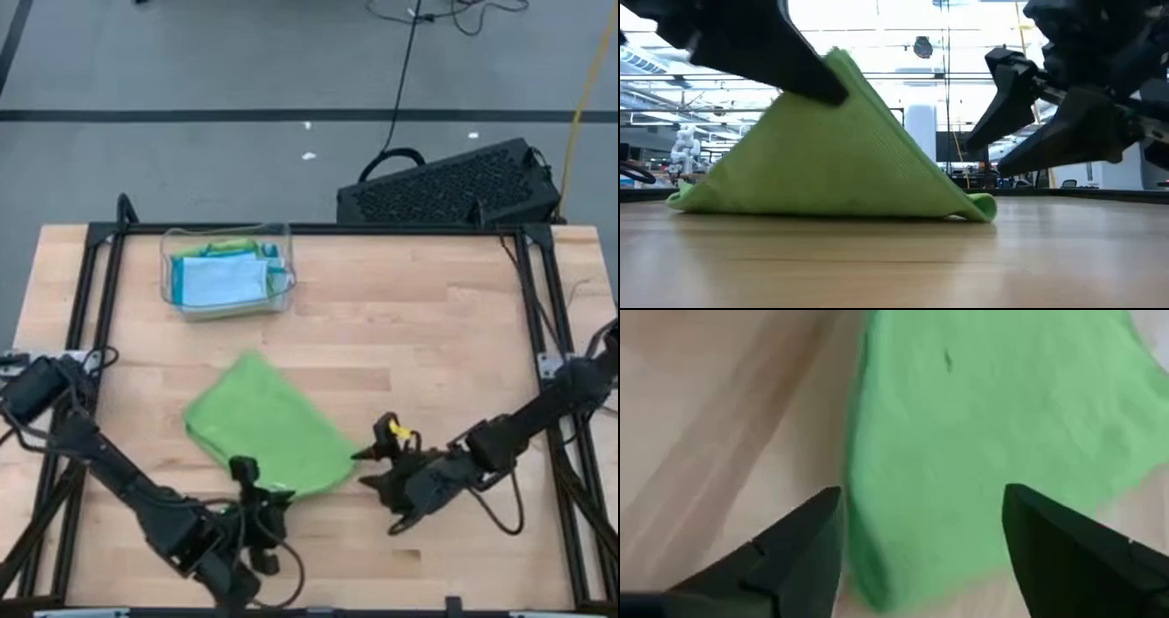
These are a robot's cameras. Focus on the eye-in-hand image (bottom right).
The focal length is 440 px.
(1) If we only count the gripper's forward direction, how far is the towel near (1000, 385) from the fingertips?
A. 11.9 centimeters
B. 8.2 centimeters
Solution: A. 11.9 centimeters
(2) Is the towel near (1000, 385) to the gripper's left or to its right?
A. left
B. right
Solution: B. right
